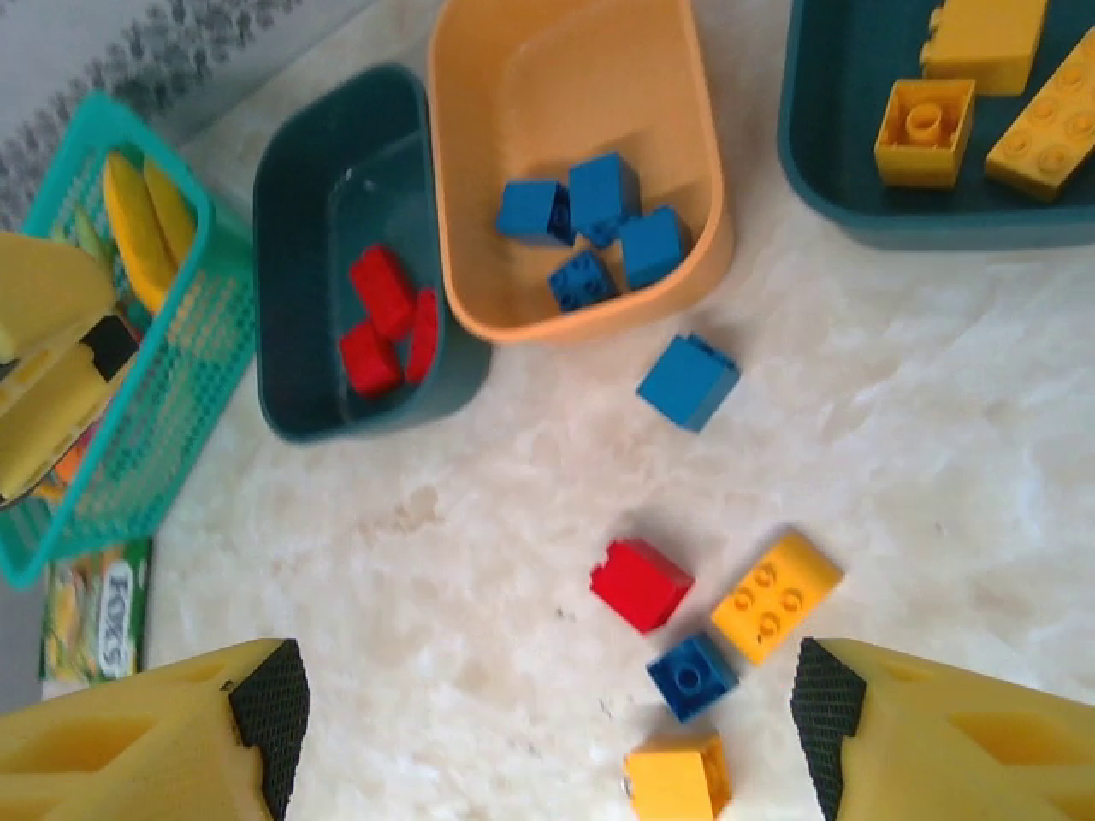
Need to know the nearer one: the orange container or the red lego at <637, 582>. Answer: the red lego
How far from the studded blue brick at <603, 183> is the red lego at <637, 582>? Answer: 21.8 centimeters
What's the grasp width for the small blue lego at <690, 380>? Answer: 3.9 centimeters
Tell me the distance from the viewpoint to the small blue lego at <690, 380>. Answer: 34.1 centimeters
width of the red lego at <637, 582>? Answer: 4.1 centimeters
